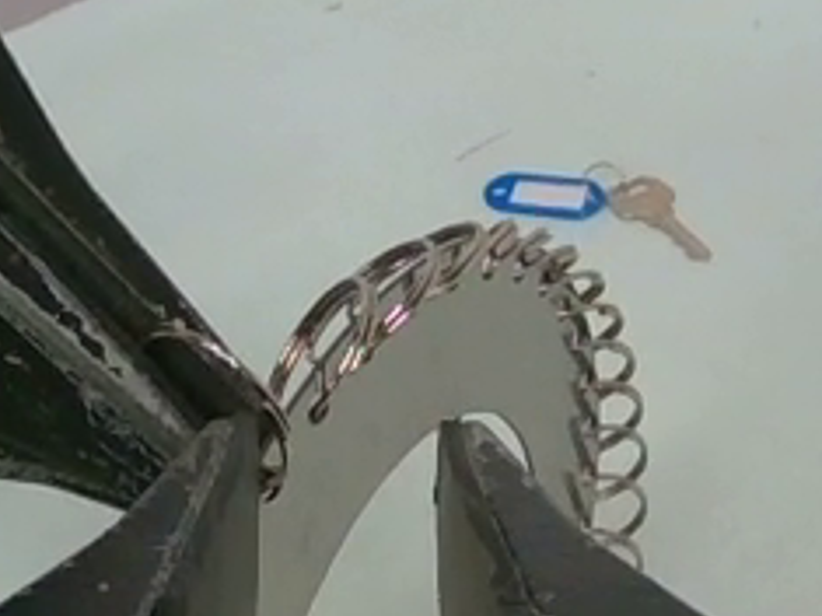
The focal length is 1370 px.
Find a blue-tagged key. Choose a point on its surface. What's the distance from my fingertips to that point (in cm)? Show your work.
Where the fingertips would meet: at (343, 454), depth ≈ 14.9 cm
Blue-tagged key: at (515, 194), depth ≈ 54.8 cm
Forward = object depth - fingertip depth = 54.8 - 14.9 = 39.9 cm
Right of the fingertips ≈ 6.5 cm
Down from the fingertips ≈ -5.9 cm
Distance = sqrt(forward^2 + right^2 + down^2) = sqrt(39.9^2 + 6.5^2 + (-5.9)^2) = 40.9 cm
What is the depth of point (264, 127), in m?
0.608
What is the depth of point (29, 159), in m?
0.162
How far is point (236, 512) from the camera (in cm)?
12.5
